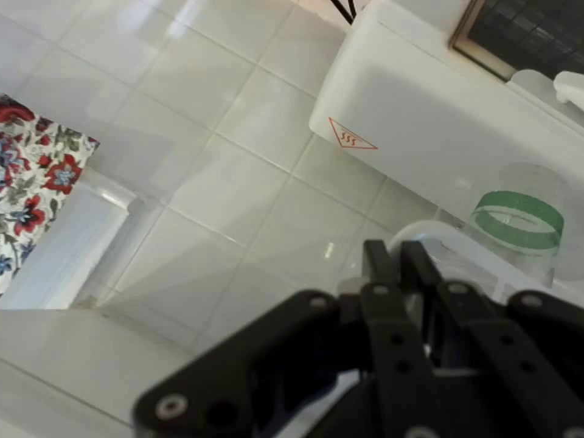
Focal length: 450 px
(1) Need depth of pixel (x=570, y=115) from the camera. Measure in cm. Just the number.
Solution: 27.3
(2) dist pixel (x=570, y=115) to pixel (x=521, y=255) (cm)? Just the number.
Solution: 10.3
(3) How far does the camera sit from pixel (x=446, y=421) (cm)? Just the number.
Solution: 7.2
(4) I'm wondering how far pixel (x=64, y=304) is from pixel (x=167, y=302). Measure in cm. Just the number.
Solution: 10.7
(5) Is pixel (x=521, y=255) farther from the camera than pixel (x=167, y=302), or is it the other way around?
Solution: pixel (x=167, y=302)
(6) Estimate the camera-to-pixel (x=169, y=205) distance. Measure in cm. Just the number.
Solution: 55.0
